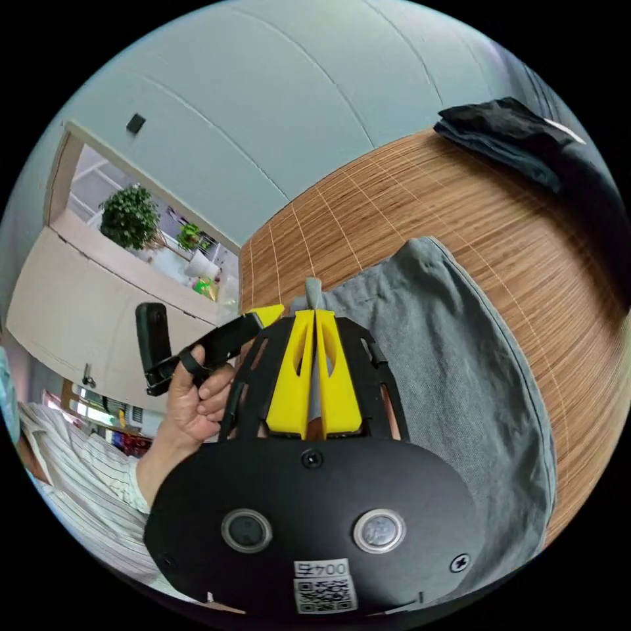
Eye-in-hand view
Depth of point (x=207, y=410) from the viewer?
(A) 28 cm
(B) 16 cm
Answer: (B) 16 cm
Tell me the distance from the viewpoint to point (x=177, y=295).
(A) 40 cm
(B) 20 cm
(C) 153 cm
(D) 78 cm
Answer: (C) 153 cm
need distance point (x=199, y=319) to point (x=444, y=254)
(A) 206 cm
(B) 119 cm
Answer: (A) 206 cm
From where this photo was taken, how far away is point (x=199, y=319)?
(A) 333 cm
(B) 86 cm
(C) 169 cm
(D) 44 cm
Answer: (C) 169 cm
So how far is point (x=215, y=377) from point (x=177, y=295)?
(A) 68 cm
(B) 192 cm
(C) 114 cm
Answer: (B) 192 cm
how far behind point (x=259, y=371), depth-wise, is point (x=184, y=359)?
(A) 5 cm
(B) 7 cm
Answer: (B) 7 cm
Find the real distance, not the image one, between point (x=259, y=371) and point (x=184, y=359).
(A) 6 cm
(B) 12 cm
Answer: (B) 12 cm
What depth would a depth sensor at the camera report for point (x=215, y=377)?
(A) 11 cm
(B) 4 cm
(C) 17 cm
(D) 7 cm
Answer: (C) 17 cm
